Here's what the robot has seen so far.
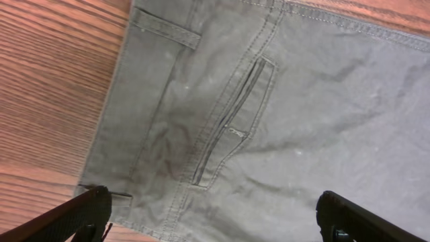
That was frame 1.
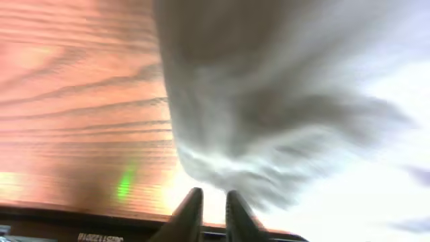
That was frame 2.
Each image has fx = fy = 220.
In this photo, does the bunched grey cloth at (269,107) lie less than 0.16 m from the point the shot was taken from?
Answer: yes
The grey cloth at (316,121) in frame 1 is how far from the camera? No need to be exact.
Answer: Depth: 0.22 m.
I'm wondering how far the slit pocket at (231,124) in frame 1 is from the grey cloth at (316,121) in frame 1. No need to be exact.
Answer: I'd say 0.09 m.
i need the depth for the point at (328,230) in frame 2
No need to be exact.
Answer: Approximately 0.21 m.
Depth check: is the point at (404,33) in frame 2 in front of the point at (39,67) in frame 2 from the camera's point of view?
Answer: yes
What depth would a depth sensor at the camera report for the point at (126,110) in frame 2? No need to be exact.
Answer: About 0.11 m from the camera.
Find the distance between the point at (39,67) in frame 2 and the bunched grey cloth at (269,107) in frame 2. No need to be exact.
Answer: Roughly 0.11 m in a straight line.
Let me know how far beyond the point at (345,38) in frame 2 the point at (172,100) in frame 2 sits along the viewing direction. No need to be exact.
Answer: By about 0.03 m.
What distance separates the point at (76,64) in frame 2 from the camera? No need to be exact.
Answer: I'd estimate 0.09 m.
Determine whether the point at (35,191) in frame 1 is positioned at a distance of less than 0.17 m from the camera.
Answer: no
